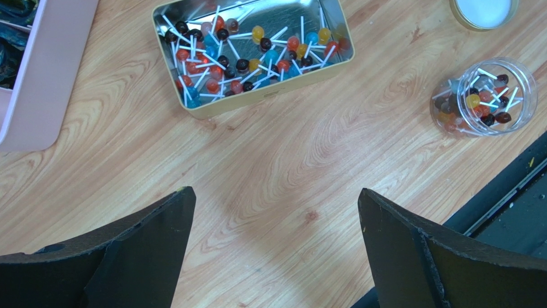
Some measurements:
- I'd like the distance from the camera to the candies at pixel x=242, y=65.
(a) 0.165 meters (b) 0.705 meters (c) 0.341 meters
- c
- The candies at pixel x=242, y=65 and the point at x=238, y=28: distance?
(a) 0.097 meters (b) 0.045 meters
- b
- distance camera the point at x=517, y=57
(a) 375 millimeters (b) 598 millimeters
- a
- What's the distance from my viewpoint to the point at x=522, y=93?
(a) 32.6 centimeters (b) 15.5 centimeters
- a
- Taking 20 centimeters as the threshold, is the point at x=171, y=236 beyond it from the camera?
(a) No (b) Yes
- a
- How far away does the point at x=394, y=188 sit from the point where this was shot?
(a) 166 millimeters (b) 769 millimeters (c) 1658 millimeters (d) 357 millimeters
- d
